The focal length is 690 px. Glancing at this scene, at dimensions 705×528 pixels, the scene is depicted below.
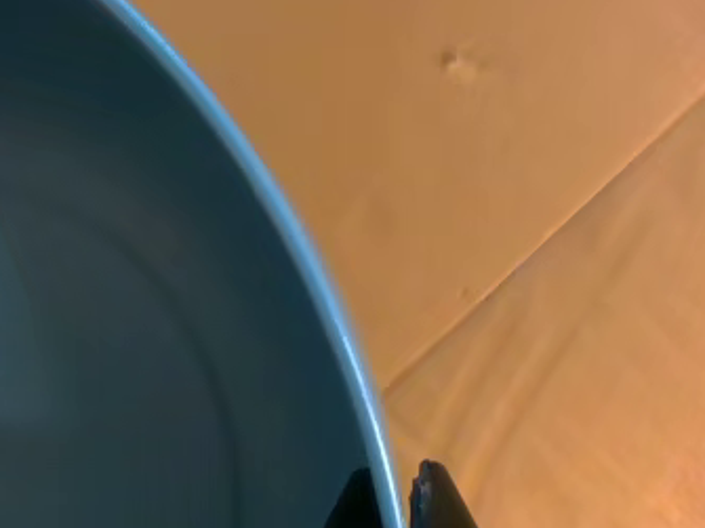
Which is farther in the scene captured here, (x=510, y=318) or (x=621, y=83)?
(x=510, y=318)

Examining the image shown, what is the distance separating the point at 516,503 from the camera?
461 millimetres

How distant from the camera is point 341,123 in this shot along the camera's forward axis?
0.421 m

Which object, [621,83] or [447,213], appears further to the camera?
[447,213]

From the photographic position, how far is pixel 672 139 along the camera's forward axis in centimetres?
36.6

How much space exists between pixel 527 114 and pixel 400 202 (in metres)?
0.092

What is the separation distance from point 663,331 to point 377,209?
0.188 metres

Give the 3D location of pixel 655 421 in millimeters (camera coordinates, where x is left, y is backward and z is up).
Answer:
(-189, -415, -98)

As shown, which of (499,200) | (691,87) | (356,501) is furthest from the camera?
(499,200)

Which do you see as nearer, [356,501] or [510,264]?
[356,501]

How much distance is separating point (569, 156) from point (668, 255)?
8.1 cm

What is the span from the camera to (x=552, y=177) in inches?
15.40

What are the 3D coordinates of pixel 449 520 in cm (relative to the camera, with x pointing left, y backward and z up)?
(-1.1, -7.8, -3.0)

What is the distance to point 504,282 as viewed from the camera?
1.372 feet

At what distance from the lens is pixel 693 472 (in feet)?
1.368

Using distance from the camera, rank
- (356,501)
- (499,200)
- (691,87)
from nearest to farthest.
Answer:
1. (356,501)
2. (691,87)
3. (499,200)

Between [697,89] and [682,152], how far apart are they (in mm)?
34

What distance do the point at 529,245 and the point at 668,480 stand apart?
178 millimetres

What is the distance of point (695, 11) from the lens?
34.5cm

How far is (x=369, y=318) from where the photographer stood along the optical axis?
1.492 ft

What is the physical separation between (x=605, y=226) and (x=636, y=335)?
0.071 m

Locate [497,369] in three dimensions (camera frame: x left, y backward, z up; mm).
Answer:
(-94, -436, -68)

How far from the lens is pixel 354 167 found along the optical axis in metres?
0.427
